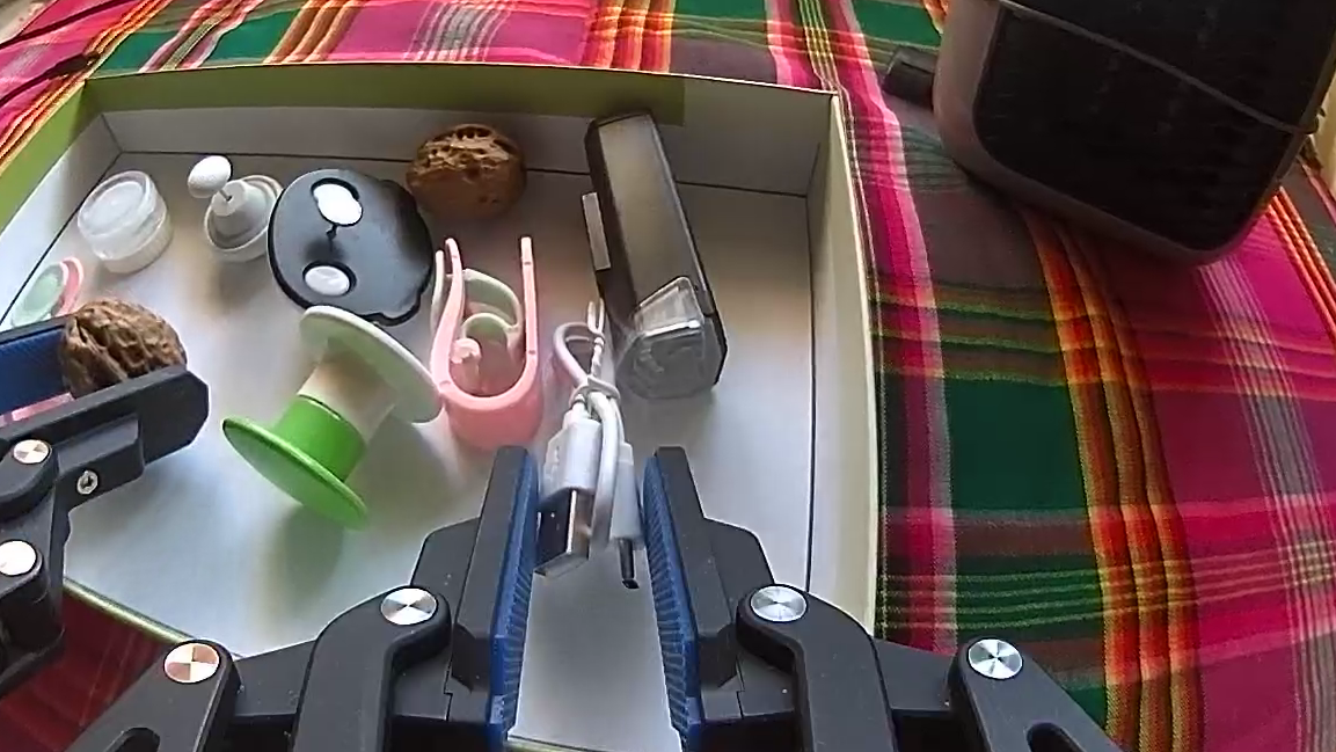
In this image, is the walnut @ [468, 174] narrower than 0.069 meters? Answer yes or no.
yes

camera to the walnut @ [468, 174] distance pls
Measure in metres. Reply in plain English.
The walnut @ [468, 174] has a depth from the camera of 0.165 meters.

